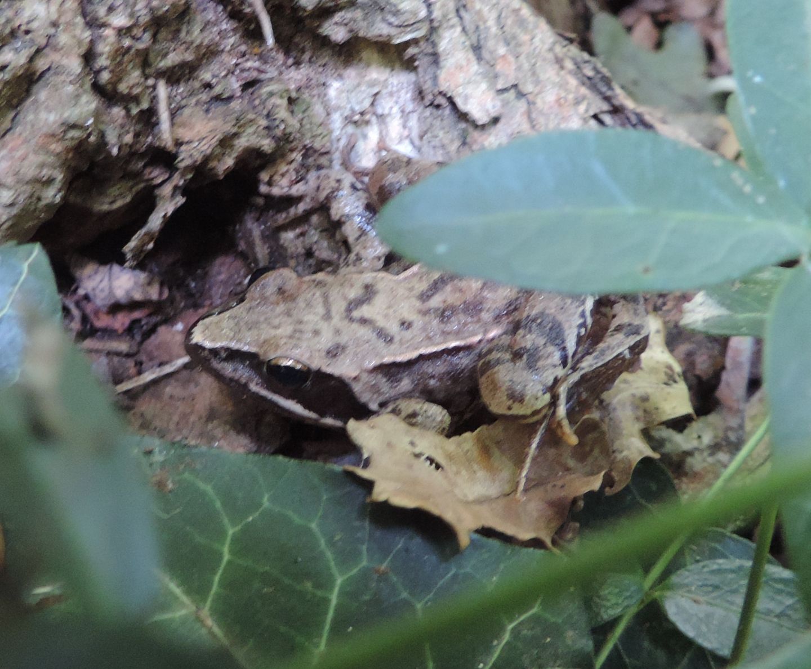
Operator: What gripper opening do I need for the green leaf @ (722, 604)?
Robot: Around 0.4in, I'd say.
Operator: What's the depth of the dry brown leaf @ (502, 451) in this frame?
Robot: That's 4.8in.
